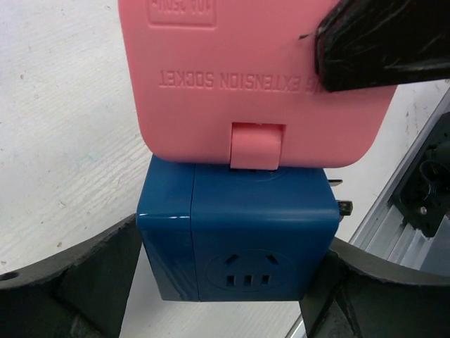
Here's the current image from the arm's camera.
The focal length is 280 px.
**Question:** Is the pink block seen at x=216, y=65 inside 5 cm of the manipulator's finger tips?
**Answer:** No

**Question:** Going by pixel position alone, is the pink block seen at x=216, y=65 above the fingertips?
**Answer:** Yes

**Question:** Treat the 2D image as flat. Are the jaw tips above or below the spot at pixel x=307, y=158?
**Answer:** Below

